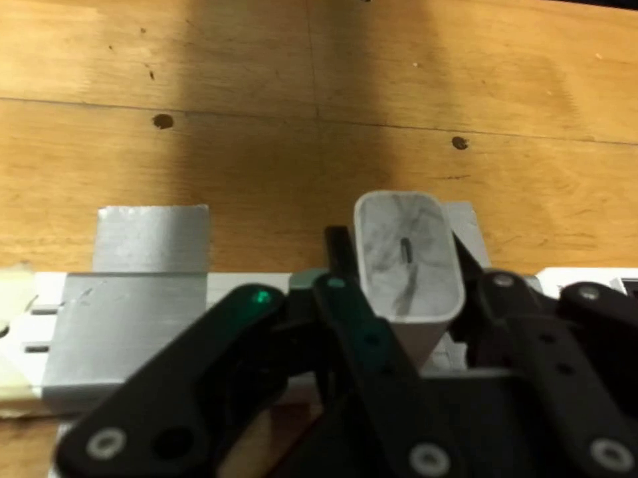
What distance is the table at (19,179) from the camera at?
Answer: Looks like 0.214m.
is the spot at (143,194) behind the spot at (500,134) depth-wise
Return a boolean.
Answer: false
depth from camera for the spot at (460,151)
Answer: The camera is 0.274m from the spot at (460,151).
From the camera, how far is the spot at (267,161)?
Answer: About 0.245m.
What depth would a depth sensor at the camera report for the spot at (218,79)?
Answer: That's 0.269m.
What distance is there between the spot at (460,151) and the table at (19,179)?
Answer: Estimated: 0.221m.
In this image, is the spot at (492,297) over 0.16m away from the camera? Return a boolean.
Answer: false
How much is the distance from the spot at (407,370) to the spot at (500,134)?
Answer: They're about 0.237m apart.
